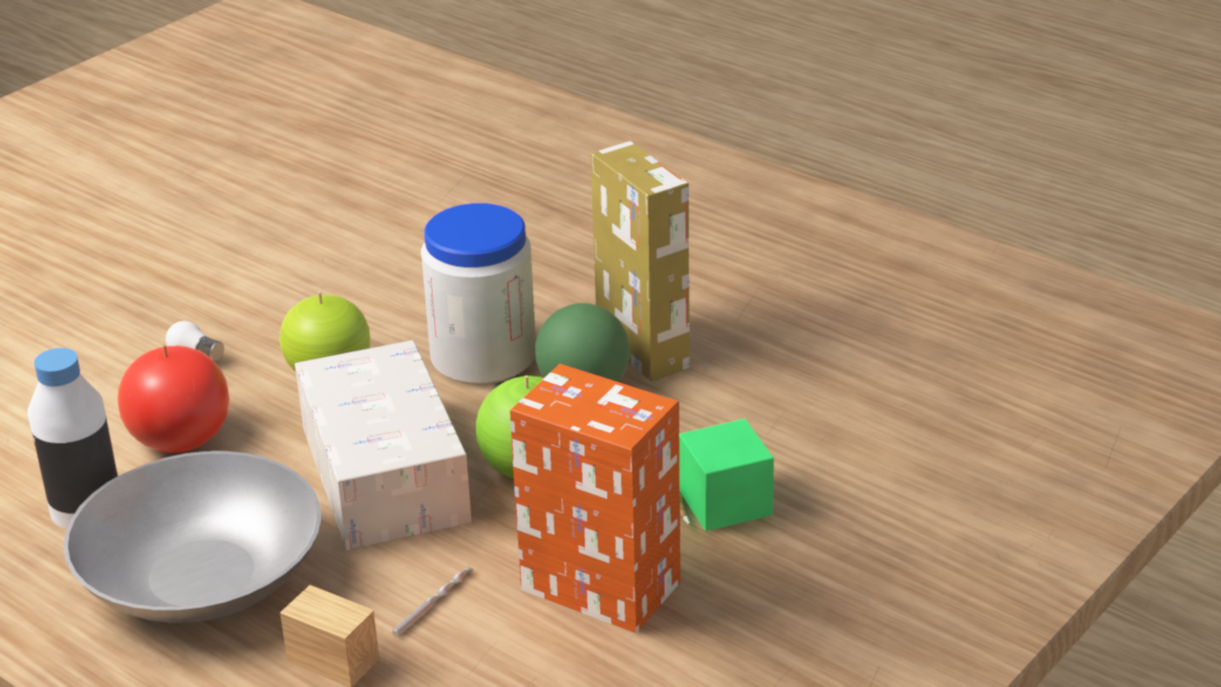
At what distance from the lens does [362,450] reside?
1449mm

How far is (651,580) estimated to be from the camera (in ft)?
4.495

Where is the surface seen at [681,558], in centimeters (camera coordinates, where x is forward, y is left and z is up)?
(143.7, -5.0, -15.2)

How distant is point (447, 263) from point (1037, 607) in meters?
0.514

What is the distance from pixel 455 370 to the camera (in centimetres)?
161.8

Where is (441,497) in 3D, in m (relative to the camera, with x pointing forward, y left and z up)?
(1.455, 0.121, -0.110)

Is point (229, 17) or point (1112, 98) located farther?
point (1112, 98)

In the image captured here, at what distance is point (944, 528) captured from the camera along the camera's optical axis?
57.40 inches

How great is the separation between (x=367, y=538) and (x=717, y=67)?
7.707 feet

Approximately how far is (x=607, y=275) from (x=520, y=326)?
8.4cm

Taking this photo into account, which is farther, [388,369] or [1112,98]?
[1112,98]

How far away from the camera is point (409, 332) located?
1.693 meters

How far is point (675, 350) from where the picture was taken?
1.621 meters

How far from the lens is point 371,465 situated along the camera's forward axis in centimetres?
143.3

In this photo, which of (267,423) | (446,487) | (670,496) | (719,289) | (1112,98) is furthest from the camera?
(1112,98)

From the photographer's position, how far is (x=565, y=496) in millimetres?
1341

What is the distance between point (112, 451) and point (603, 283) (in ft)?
1.352
